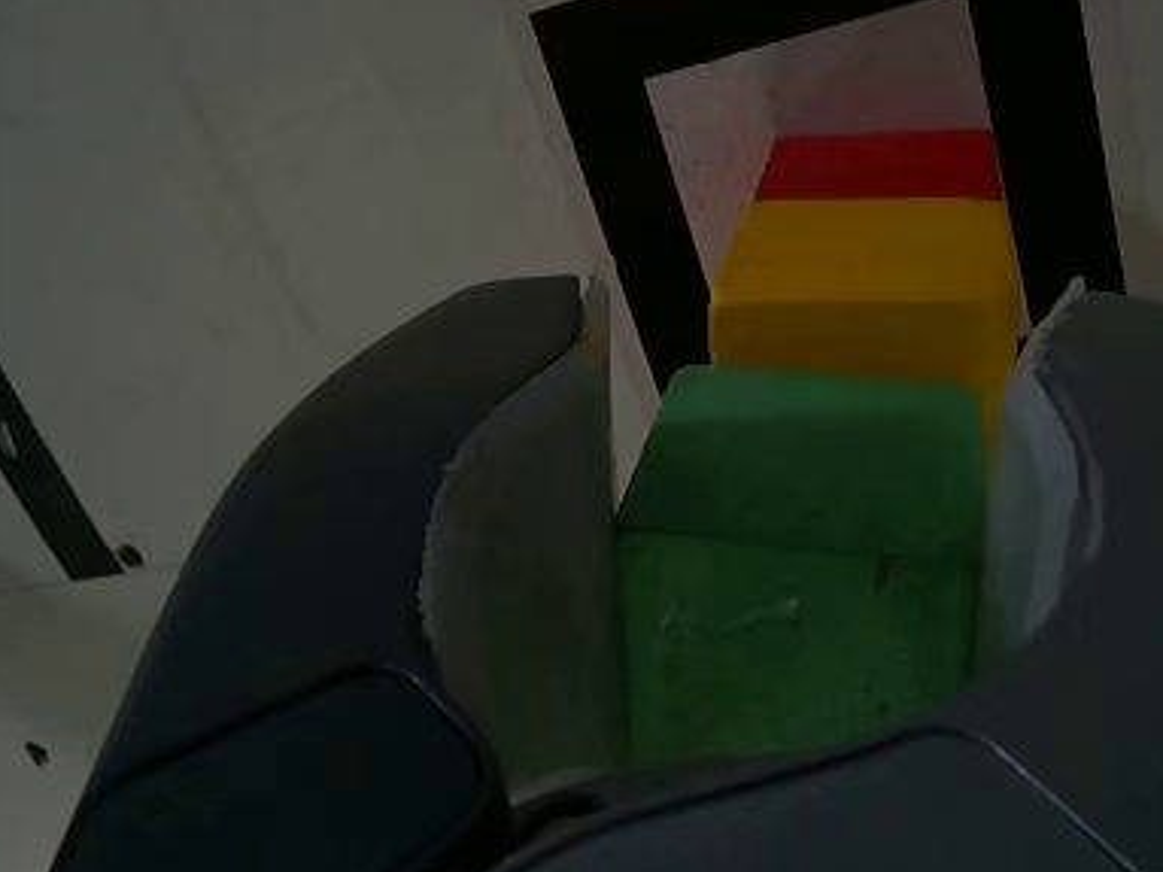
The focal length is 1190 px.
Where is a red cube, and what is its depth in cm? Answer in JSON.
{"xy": [882, 165], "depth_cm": 20.8}
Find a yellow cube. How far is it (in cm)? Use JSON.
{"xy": [869, 278], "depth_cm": 15.2}
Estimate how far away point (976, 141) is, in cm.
22.2
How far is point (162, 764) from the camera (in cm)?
6.9
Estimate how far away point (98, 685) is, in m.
0.360
